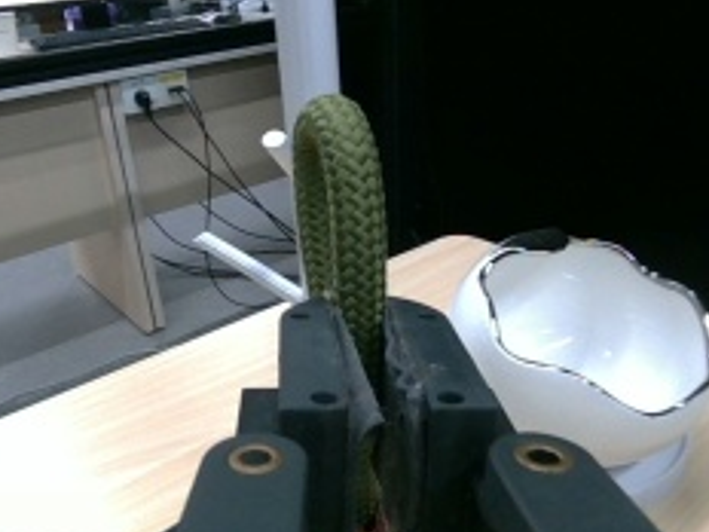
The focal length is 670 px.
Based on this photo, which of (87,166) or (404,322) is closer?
(404,322)

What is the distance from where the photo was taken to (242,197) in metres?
1.949

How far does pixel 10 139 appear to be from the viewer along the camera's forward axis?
1.435 metres

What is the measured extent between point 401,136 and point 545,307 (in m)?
1.016

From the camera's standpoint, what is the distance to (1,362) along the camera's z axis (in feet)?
5.613

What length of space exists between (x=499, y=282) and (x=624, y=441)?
0.100 metres

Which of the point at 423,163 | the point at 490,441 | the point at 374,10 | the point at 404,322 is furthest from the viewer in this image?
the point at 423,163

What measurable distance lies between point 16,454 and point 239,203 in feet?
5.329

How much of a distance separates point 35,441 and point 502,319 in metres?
0.303

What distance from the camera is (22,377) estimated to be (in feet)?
5.404

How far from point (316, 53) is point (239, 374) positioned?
29.7cm

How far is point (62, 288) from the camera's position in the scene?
6.899 feet

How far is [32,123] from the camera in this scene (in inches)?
57.29

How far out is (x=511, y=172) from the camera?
128.1 centimetres

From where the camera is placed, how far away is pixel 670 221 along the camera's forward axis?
41.80 inches

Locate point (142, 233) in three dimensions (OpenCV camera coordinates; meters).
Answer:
(-0.559, -0.083, 1.712)

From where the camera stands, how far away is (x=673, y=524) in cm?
33.6

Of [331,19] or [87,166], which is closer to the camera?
[331,19]

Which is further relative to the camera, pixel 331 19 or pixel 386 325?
pixel 331 19

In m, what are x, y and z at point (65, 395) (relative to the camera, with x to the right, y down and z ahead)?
(-0.207, 0.093, 0.457)

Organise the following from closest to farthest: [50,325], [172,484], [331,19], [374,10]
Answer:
[331,19]
[172,484]
[374,10]
[50,325]

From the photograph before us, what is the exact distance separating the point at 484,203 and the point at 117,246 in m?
0.996

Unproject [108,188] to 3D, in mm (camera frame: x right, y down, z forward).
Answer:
(-617, -194, 1632)
